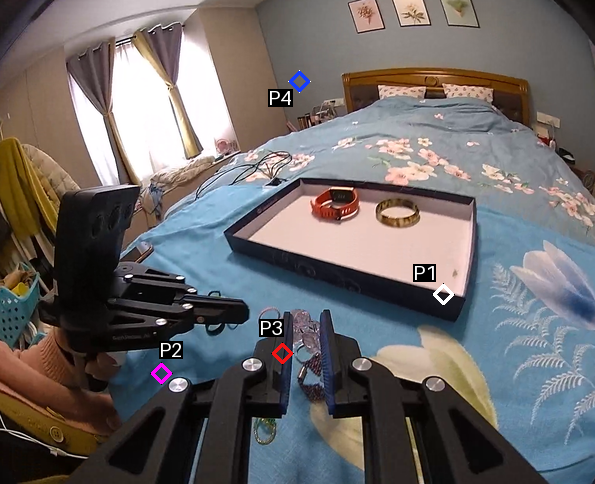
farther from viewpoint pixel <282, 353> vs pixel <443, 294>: pixel <443, 294>
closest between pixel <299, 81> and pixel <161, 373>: pixel <161, 373>
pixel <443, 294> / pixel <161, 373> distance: 0.269 m
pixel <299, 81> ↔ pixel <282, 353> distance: 3.049 m
